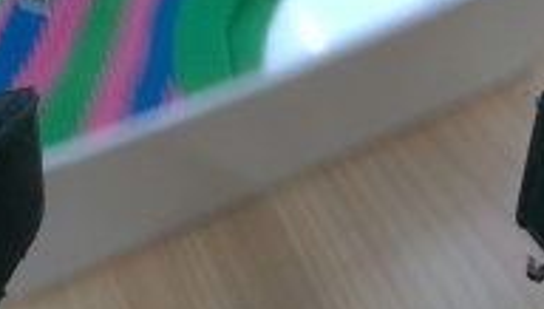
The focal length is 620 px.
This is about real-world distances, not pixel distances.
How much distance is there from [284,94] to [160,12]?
104 mm

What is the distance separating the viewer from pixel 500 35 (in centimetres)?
21.2

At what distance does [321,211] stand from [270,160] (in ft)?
0.115

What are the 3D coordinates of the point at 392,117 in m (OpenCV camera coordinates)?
(0.044, -0.014, 0.232)

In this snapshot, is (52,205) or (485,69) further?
(485,69)

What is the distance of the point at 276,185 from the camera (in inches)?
9.41

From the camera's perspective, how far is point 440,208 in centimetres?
23.6

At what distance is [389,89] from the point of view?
207 mm

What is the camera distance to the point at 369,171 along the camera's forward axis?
0.797 ft

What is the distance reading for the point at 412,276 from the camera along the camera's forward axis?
224 millimetres

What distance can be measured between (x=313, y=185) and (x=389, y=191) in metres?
0.029

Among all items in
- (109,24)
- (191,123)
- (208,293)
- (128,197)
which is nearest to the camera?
(191,123)

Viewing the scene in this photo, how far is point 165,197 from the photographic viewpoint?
19.9cm

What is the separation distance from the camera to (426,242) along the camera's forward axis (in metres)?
0.230

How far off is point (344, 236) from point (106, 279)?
0.288 feet

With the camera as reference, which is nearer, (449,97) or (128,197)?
(128,197)

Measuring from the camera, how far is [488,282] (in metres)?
0.223

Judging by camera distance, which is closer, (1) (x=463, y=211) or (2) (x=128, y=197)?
(2) (x=128, y=197)

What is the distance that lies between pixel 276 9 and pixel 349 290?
13.1 centimetres

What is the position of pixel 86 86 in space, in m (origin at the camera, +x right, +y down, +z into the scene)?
(-0.071, -0.026, 0.229)

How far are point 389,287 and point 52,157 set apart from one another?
127 mm

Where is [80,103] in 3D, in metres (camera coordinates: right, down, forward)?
(-0.072, -0.019, 0.226)

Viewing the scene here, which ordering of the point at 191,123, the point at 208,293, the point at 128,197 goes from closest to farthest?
1. the point at 191,123
2. the point at 128,197
3. the point at 208,293
